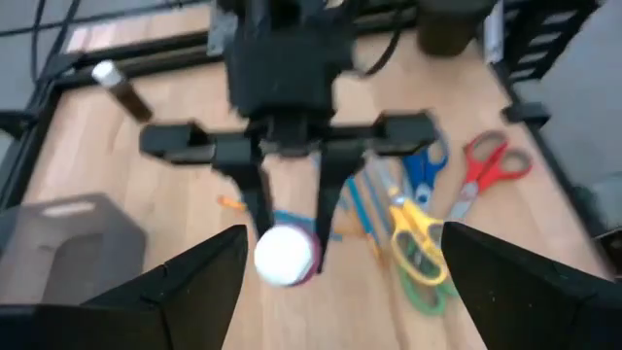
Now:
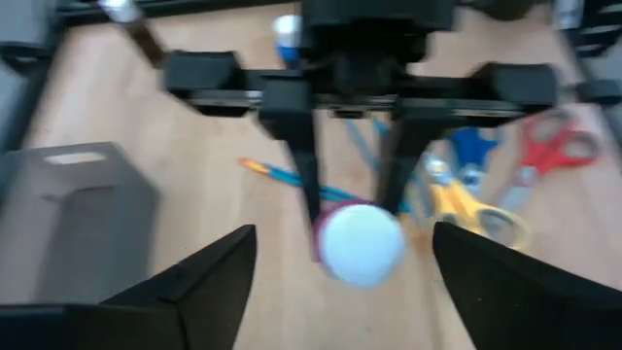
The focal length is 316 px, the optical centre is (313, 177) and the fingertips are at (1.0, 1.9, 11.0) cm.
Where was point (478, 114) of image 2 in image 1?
[388, 150]
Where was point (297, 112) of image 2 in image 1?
[242, 163]
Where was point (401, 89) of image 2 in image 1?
[325, 136]
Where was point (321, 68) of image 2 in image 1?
[258, 128]
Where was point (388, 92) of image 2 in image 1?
[311, 141]
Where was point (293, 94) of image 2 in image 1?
[240, 149]
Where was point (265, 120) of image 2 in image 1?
[220, 169]
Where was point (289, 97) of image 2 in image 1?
[236, 151]
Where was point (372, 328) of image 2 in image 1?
[346, 342]
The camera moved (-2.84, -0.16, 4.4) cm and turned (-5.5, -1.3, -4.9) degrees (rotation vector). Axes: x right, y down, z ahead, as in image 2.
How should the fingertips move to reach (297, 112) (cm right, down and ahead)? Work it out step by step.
Match in image 1: (242, 163)
Lens distortion: small
Without the rotation = (242, 163) rotated by (5.5, 1.3, 4.9) degrees = (252, 127)
Parallax in x = 252 - 297 = -45 px
Pixels from centre = 252 - 313 = -61 px
Depth = (focal length * move right - pixels from centre * move ahead) / parallax = (316 * (-2.84) - (-61) * 4.4) / (-45) = (-897.44 - (-268.4)) / (-45) = -629.04 / (-45) = 14.0 cm
Right of the camera = (x - centre x) * depth / focal length = (297 - 313) * 14.0 / 316 = -0.7 cm
Down from the camera = (y - centre y) * depth / focal length = (112 - 177) * 14.0 / 316 = -2.9 cm
From the fingertips = (right, down, depth) - fingertips = (-0.7, -2.9, 14.0) - (1.0, 1.9, 11.0) = (-1.7, -4.8, 3.0) cm
Is that point where the fingertips would close? no
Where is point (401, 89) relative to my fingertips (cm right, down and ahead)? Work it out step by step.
Match in image 1: (325, 136)
Lens distortion: small
Without the rotation = (325, 136) rotated by (5.5, 1.3, 4.9) degrees = (337, 106)
Parallax in x = 337 - 401 = -64 px
Pixels from centre = 337 - 313 = 24 px
Depth = (focal length * move right - pixels from centre * move ahead) / parallax = (316 * (-2.84) - 24 * 4.4) / (-64) = (-897.44 - 105.6) / (-64) = -1003.04 / (-64) = 15.7 cm
Right of the camera = (x - centre x) * depth / focal length = (401 - 313) * 15.7 / 316 = 4.4 cm
Down from the camera = (y - centre y) * depth / focal length = (89 - 177) * 15.7 / 316 = -4.4 cm
From the fingertips = (right, down, depth) - fingertips = (4.4, -4.4, 15.7) - (1.0, 1.9, 11.0) = (3.4, -6.3, 4.7) cm
Is that point where the fingertips would close? no
